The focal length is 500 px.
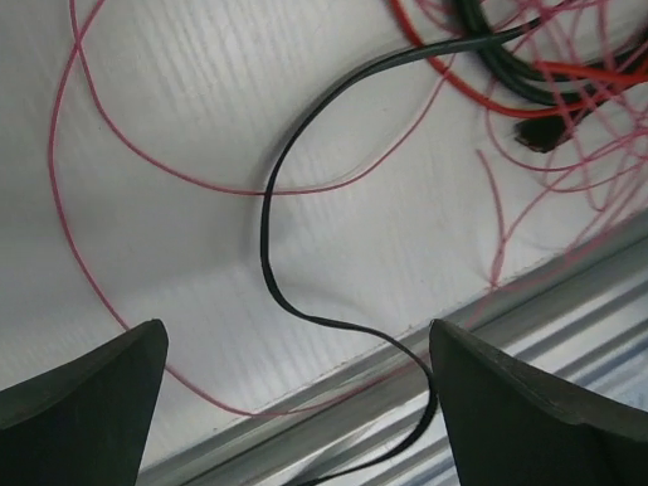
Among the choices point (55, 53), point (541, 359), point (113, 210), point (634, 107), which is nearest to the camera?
point (55, 53)

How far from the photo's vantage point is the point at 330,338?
0.729 feet

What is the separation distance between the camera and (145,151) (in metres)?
0.166

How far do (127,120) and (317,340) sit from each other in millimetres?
120

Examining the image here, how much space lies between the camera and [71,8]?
5.72 inches

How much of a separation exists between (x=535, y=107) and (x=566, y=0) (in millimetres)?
42

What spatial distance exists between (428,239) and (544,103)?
76 mm

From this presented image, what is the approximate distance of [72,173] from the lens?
159 mm

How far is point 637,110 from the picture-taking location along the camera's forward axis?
25.2 centimetres

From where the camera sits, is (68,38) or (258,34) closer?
(68,38)

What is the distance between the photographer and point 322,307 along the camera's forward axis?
0.706 ft

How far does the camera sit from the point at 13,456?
6.9 cm

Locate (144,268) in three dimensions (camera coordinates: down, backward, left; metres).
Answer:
(0.010, -0.178, 0.066)

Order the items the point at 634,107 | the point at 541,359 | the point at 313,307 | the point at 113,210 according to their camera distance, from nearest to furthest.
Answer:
the point at 113,210, the point at 313,307, the point at 634,107, the point at 541,359

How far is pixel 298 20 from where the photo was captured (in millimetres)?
173

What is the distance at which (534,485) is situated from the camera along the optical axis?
0.084 meters

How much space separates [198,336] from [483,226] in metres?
0.140

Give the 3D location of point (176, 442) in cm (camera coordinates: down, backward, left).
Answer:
(8.7, -20.8, 6.5)

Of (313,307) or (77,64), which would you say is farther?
(313,307)

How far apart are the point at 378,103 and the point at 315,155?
1.25 inches

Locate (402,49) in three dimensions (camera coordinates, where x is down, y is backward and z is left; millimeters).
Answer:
(-72, -191, -29)

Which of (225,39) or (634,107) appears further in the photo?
(634,107)

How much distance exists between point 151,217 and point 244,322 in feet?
0.192
